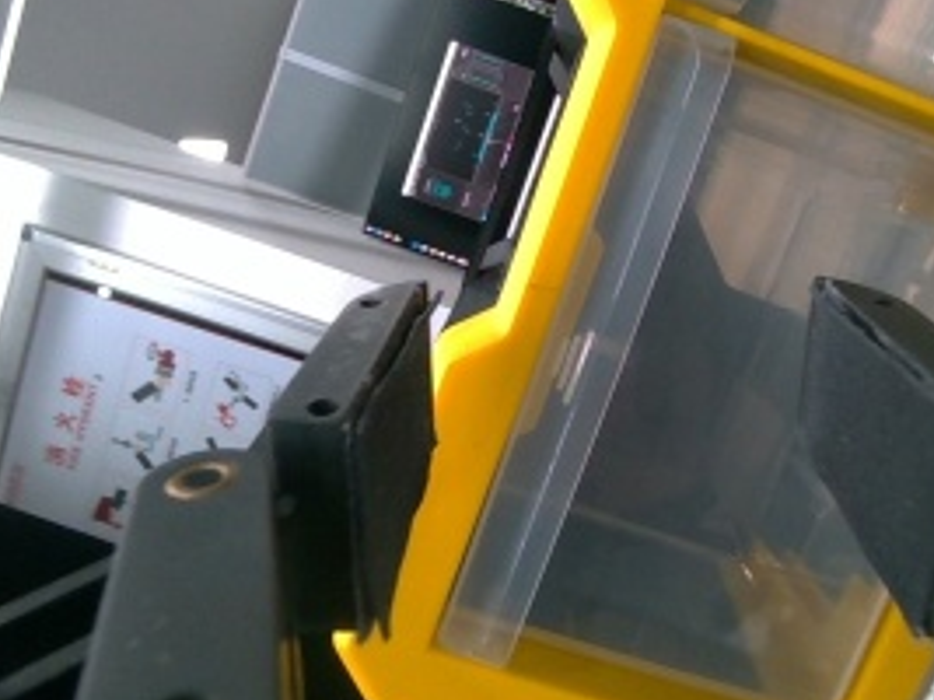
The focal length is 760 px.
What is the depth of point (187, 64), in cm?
229.4
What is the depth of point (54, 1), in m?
1.88
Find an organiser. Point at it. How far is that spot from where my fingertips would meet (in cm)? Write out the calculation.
Where the fingertips would meet: pixel (608, 344), depth ≈ 11.4 cm
Organiser: pixel (662, 547), depth ≈ 14.7 cm
Forward = object depth - fingertip depth = 14.7 - 11.4 = 3.3 cm
Right of the fingertips ≈ 1.3 cm
Down from the fingertips ≈ 4.2 cm
Distance = √(forward² + right² + down²) = √(3.3² + 1.3² + 4.2²) = 5.5 cm
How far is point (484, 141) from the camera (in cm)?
159.0
